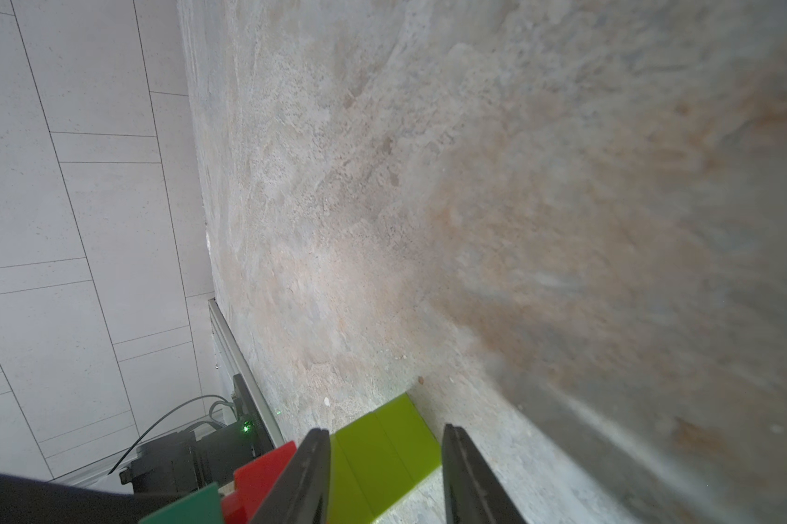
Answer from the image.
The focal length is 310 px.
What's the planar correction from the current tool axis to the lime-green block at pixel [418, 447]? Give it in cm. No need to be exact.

It needs 1 centimeter right and 4 centimeters down.

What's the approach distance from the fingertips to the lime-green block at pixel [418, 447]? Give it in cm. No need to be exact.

2 centimeters ahead.

